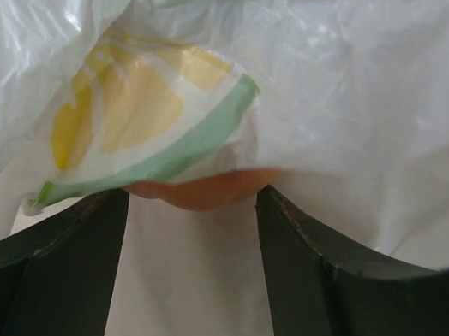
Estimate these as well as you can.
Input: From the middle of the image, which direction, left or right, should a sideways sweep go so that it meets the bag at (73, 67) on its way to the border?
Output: left
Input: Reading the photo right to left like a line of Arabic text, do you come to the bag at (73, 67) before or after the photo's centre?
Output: after
